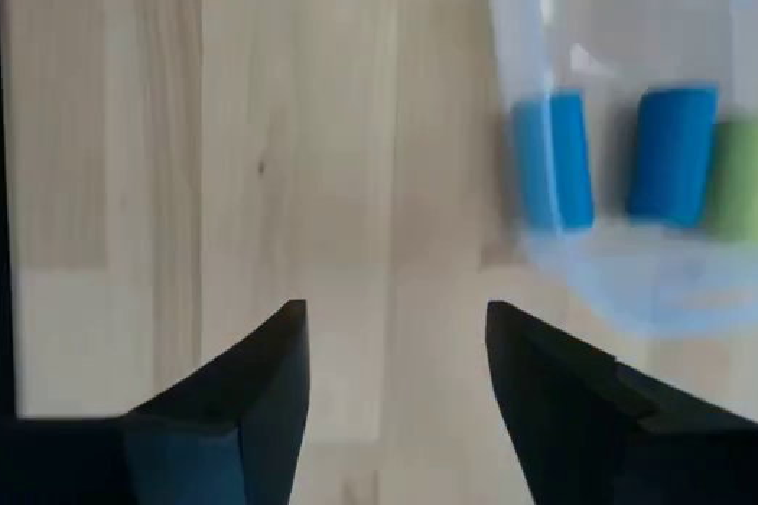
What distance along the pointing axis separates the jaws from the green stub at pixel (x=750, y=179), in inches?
Approximately 4.6in
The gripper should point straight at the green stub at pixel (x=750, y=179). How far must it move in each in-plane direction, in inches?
6.6in right; 0.3in up
